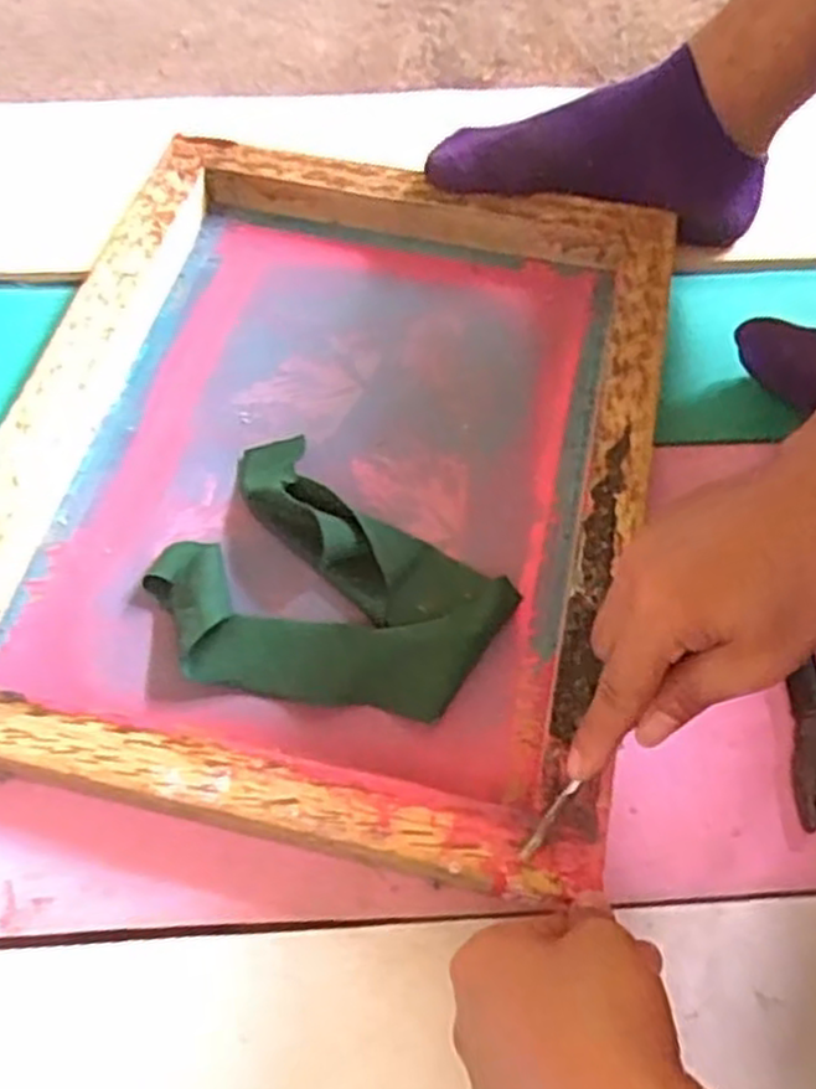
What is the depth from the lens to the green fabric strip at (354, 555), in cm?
51.1
